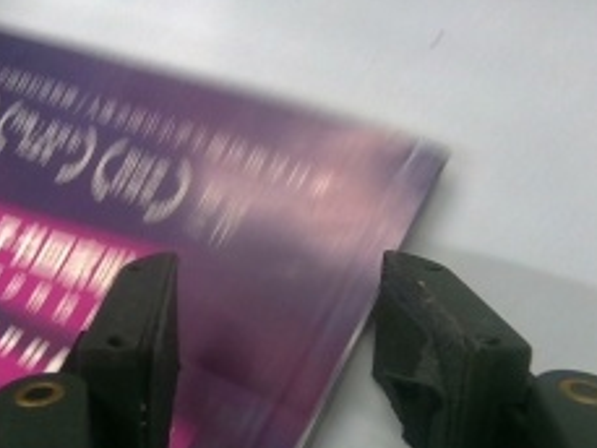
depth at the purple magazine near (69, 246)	13.7 cm
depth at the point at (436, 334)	7.8 cm
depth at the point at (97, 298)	12.8 cm
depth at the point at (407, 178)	12.2 cm
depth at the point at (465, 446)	7.4 cm
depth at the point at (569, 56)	12.9 cm
